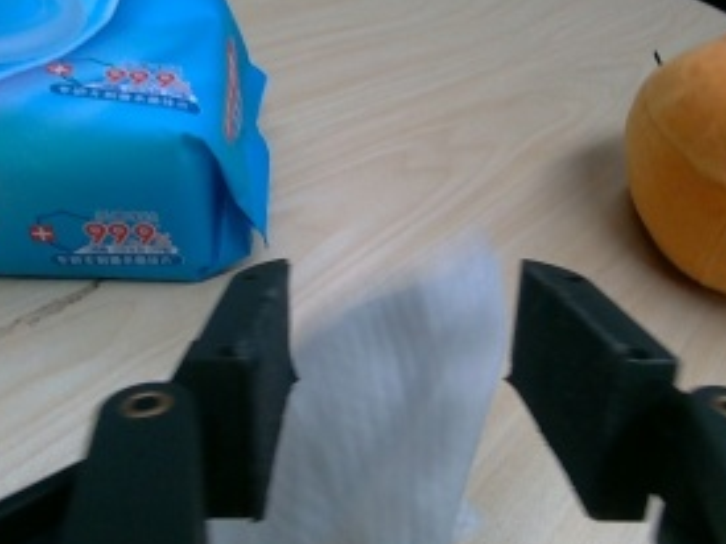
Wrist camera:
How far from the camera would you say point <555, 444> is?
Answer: Point <555, 444> sits about 87 mm away.
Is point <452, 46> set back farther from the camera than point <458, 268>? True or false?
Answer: True.
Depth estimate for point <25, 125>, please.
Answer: Around 153 mm.
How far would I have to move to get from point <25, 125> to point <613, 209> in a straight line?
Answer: approx 257 mm
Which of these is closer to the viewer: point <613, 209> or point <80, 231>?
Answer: Point <80, 231> is nearer the lens.
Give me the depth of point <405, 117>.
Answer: Estimated at 307 mm.
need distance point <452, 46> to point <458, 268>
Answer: Around 207 mm.
